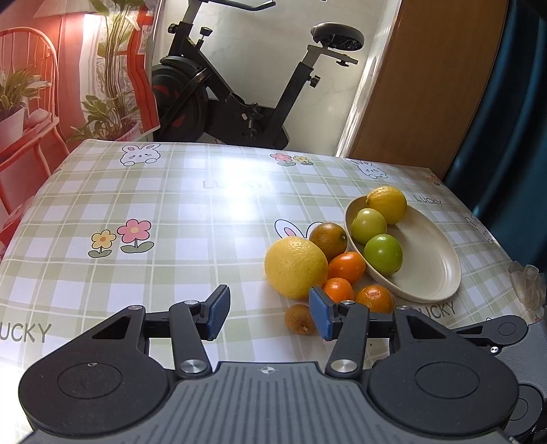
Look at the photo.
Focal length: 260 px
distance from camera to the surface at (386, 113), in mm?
592
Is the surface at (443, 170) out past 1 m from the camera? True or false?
False
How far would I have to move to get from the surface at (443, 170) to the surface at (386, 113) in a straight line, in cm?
25.4
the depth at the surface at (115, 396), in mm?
41
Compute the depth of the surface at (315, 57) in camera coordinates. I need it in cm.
78.9
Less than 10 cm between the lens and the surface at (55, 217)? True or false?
False
